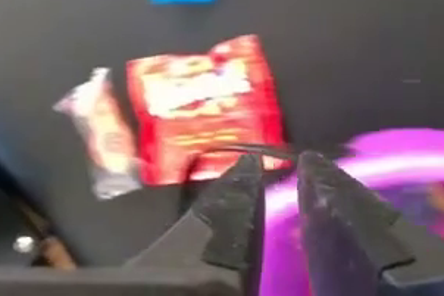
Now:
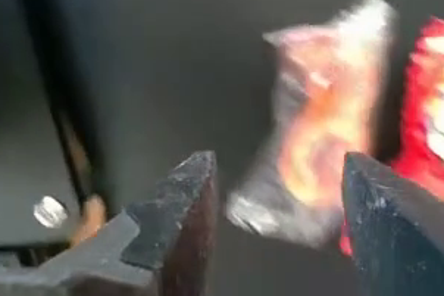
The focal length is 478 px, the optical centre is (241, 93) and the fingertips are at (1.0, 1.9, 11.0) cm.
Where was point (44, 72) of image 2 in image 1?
out of view
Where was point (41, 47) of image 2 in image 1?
out of view
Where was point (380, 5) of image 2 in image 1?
[101, 71]
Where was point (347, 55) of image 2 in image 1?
[95, 98]
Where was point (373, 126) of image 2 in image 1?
[127, 120]
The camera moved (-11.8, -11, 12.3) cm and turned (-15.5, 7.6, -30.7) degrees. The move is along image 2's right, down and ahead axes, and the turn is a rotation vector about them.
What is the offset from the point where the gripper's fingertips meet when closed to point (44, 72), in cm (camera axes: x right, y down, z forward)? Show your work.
Match in image 1: out of view, so can't triangulate
Depth ≈ 14.2 cm
Right of the camera = (x - centre x) × depth / focal length = (44 - 241) × 14.2 / 478 = -5.9 cm
Down from the camera = (y - centre y) × depth / focal length = (72 - 93) × 14.2 / 478 = -0.6 cm
Offset = (right, down, depth) - fingertips = (-5.9, -0.6, 14.2) - (1.0, 1.9, 11.0) = (-6.9, -2.5, 3.2) cm
Would closing now pinch that exact spot? no
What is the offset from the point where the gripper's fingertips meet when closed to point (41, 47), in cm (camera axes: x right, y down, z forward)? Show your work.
Match in image 1: out of view, so can't triangulate
Depth ≈ 14.3 cm
Right of the camera = (x - centre x) × depth / focal length = (41 - 241) × 14.3 / 478 = -6.0 cm
Down from the camera = (y - centre y) × depth / focal length = (47 - 93) × 14.3 / 478 = -1.4 cm
Offset = (right, down, depth) - fingertips = (-6.0, -1.4, 14.3) - (1.0, 1.9, 11.0) = (-7.0, -3.3, 3.3) cm
Would closing now pinch that exact spot? no
